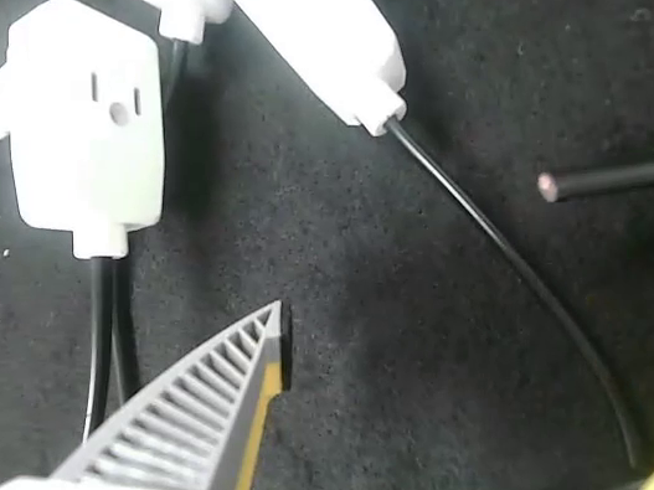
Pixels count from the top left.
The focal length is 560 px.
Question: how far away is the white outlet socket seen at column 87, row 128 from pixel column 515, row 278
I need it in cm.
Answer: ~10 centimetres

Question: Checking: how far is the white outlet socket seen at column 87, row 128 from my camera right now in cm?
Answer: ~12 centimetres

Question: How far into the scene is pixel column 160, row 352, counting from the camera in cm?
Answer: ~15 centimetres

